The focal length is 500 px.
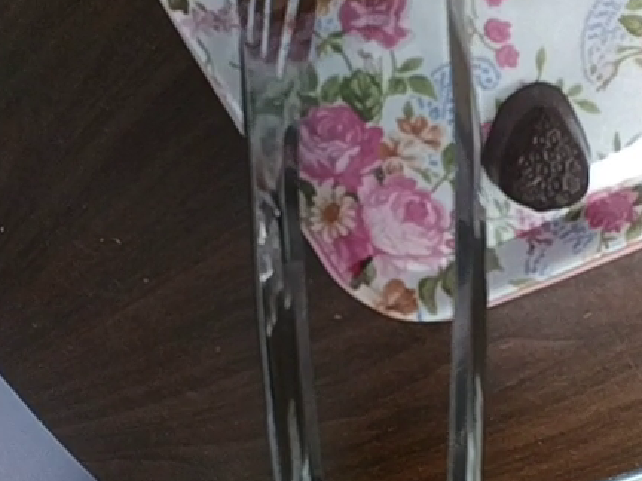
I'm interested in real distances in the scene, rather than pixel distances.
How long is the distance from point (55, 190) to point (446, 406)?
18.8 cm

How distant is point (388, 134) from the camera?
142mm

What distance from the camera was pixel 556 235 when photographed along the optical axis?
0.13 meters

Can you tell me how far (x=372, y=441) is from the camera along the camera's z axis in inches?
8.20

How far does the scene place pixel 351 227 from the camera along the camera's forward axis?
0.15 metres

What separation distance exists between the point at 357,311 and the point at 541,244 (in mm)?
72

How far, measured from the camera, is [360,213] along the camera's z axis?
6.14 inches

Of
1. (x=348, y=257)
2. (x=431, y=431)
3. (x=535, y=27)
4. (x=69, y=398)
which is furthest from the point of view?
(x=69, y=398)

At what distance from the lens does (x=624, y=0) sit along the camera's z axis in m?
0.10

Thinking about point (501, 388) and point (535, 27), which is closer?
point (535, 27)

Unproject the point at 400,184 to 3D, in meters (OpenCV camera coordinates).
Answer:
(0.024, -0.017, 0.148)

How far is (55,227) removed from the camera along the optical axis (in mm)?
207

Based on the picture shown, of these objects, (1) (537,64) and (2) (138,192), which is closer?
(1) (537,64)

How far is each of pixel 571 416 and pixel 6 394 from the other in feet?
1.16

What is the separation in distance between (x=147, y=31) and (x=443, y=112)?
10.3 centimetres

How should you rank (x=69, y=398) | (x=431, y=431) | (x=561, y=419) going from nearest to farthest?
(x=561, y=419), (x=431, y=431), (x=69, y=398)

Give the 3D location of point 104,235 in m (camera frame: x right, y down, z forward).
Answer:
(-0.092, -0.003, 0.200)

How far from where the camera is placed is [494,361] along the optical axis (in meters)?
0.17

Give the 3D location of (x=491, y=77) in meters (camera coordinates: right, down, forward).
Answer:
(0.045, -0.045, 0.126)

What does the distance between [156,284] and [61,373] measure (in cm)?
11.4

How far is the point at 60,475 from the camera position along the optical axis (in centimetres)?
32.0

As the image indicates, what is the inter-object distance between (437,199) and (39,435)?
334 millimetres

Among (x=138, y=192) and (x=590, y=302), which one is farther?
(x=138, y=192)
